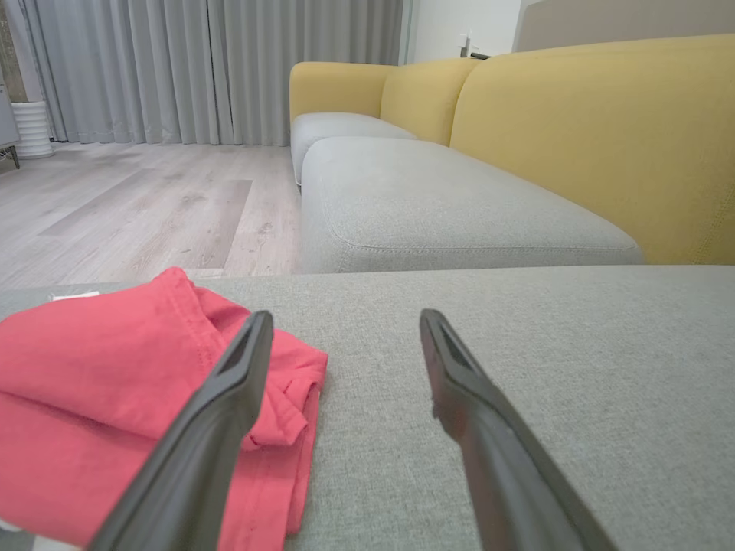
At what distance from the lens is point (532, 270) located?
0.415 metres

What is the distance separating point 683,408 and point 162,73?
3801 millimetres

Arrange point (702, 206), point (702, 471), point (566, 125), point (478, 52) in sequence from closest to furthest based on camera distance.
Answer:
1. point (702, 471)
2. point (702, 206)
3. point (566, 125)
4. point (478, 52)

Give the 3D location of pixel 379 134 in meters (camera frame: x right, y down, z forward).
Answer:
(0.052, -0.626, 1.691)

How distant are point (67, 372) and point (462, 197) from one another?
2.170 ft

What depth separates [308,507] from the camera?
0.500 feet

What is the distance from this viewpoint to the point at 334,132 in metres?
1.710

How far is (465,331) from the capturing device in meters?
0.278

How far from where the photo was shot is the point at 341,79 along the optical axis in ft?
8.422

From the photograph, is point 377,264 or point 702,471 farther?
point 377,264

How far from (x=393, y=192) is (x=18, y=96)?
306.6cm

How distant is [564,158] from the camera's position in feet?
3.084

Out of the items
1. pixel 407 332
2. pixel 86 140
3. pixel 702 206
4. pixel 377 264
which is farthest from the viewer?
pixel 86 140

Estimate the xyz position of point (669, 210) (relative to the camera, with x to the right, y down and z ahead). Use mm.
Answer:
(536, -116, 685)

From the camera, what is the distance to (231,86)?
10.422ft

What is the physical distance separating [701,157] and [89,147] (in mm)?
3698

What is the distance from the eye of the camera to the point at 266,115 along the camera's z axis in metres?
3.339

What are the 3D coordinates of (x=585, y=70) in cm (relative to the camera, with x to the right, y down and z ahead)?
(50.7, -47.7, 90.3)

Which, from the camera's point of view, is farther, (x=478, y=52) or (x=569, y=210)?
(x=478, y=52)

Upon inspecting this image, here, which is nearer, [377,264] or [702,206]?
[377,264]

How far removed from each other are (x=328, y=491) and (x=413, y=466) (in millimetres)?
42

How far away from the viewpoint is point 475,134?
1391mm

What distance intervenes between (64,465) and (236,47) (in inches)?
144.09
